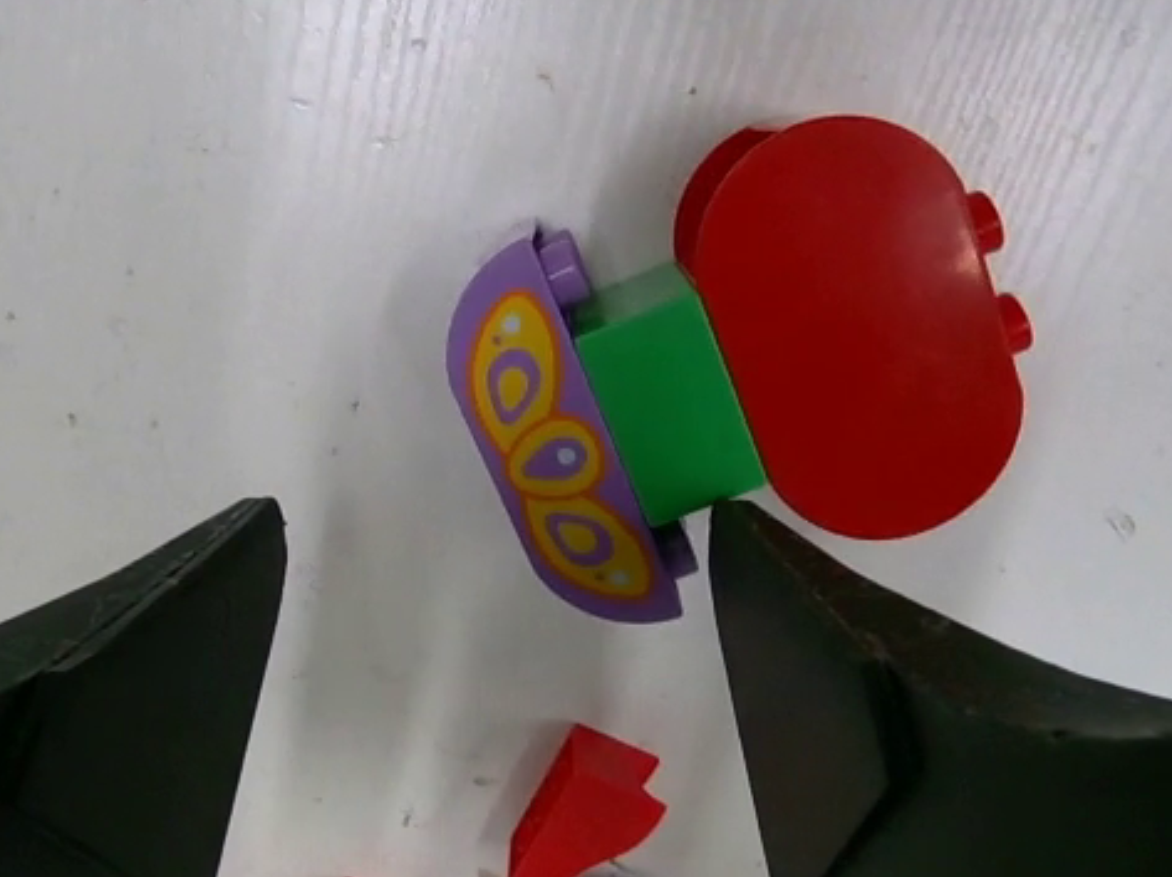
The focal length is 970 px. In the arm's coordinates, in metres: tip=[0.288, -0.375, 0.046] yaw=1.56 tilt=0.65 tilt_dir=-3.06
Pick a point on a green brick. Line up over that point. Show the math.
Green brick: at (645, 338)
Where the gripper would land: (489, 520)
Offset right in the image ≈ 0.024 m
Offset up in the image ≈ 0.029 m
Image right, in the arm's axes = (cos(yaw), sin(yaw)) = (cos(1.56), sin(1.56)) = (0.011, 1.000)
Image up, in the arm's axes = (-sin(yaw), cos(yaw)) = (-1.000, 0.011)
Move = offset right * image right + offset up * image up = 0.024 * (0.011, 1.000) + 0.029 * (-1.000, 0.011) = (-0.029, 0.024) m
New position = tip + move = (0.288, -0.375) + (-0.029, 0.024) = (0.259, -0.351) m
Length of the move = sqrt((-0.029)^2 + 0.024^2) = 0.038 m
Lined up to begin with (within 0.02 m)? 0.038 >= 0.02, so no
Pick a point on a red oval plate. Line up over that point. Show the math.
Red oval plate: at (863, 328)
Where the gripper would land: (489, 520)
Offset right in the image ≈ 0.054 m
Offset up in the image ≈ 0.031 m
Image right, in the arm's axes = (cos(yaw), sin(yaw)) = (cos(1.56), sin(1.56)) = (0.011, 1.000)
Image up, in the arm's axes = (-sin(yaw), cos(yaw)) = (-1.000, 0.011)
Move = offset right * image right + offset up * image up = 0.054 * (0.011, 1.000) + 0.031 * (-1.000, 0.011) = (-0.030, 0.054) m
New position = tip + move = (0.288, -0.375) + (-0.030, 0.054) = (0.258, -0.321) m
Length of the move = sqrt((-0.030)^2 + 0.054^2) = 0.062 m
Lined up to begin with (within 0.02 m)? 0.062 >= 0.02, so no
